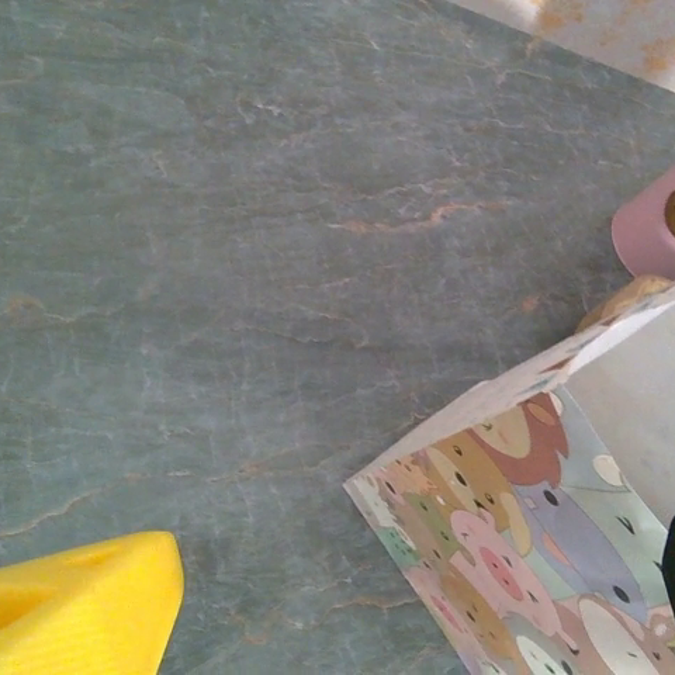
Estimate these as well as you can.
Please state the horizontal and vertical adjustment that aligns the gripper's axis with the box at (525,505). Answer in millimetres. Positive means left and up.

-36, -62

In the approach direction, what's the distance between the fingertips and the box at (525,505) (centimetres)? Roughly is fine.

8

